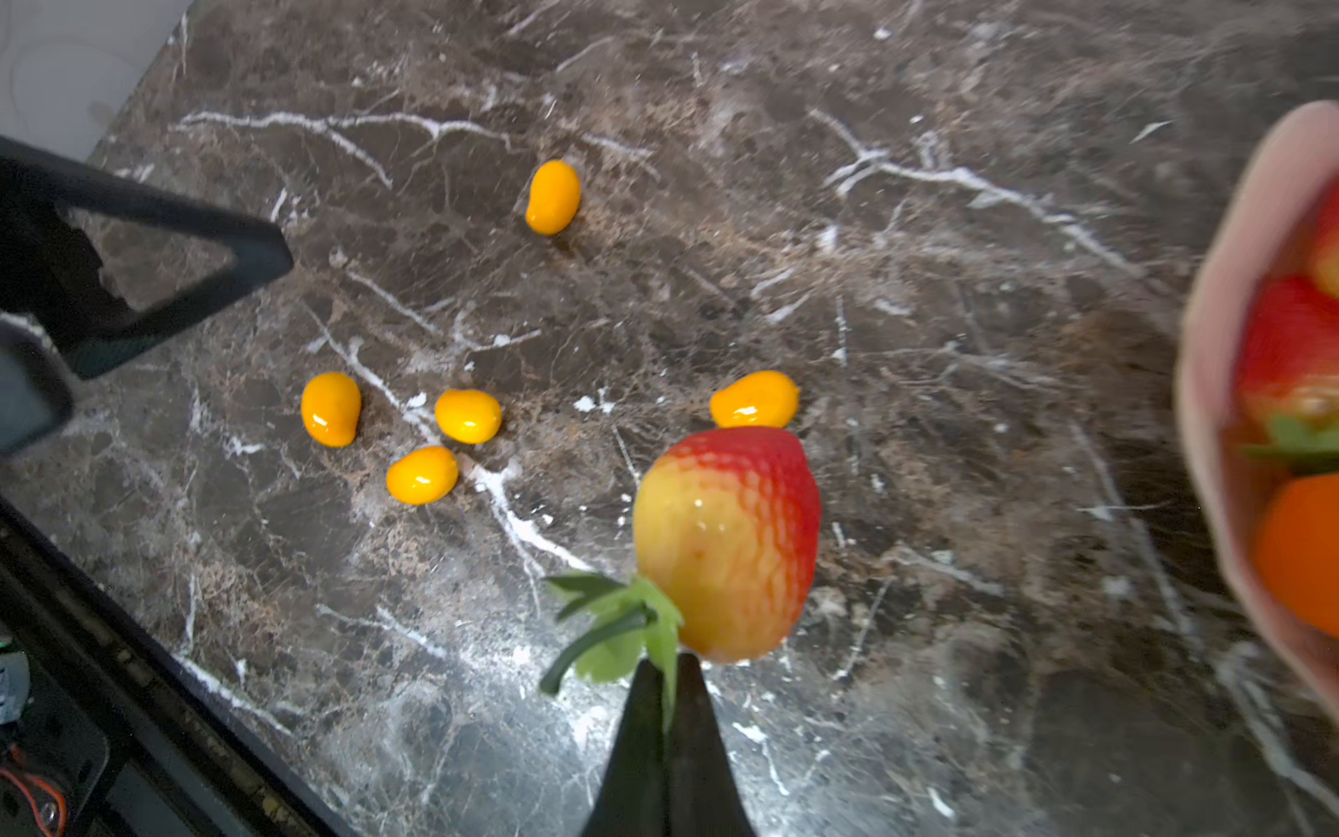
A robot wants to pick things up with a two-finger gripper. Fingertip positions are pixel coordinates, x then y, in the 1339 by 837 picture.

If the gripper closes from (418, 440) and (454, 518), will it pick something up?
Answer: Yes

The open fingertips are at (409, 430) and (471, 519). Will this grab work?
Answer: Yes

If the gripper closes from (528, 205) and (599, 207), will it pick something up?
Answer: Yes

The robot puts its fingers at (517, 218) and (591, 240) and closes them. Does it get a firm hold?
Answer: Yes

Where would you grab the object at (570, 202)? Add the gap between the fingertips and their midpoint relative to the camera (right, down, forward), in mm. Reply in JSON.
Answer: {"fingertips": [[511, 212], [615, 199]], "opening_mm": 64, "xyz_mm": [-62, -113, 271]}

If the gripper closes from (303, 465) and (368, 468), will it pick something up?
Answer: No

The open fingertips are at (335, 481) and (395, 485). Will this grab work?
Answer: No

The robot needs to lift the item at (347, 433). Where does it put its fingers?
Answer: [[332, 465], [358, 359]]

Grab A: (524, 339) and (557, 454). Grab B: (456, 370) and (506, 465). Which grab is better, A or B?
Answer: B

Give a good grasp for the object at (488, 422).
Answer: [[422, 398], [536, 446]]

